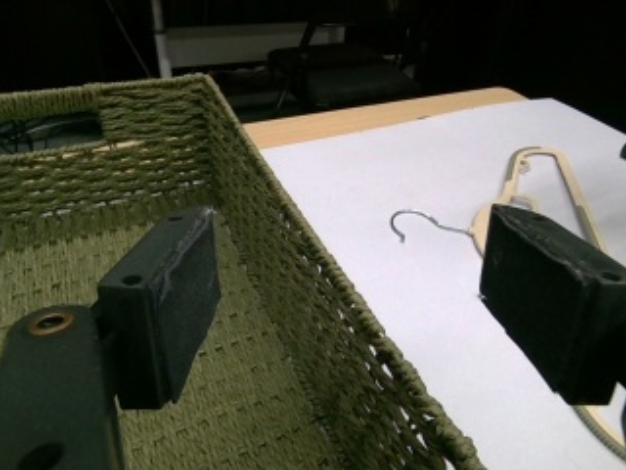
- Looking from the camera, how much further away is point (374, 190) than point (554, 404)? I need it in mm.
- 174 millimetres
- Need to know the nearer one: point (419, 71) or point (300, 302).
- point (300, 302)
- Can you see whether point (339, 351) or point (245, 32) is farther from the camera?
- point (245, 32)
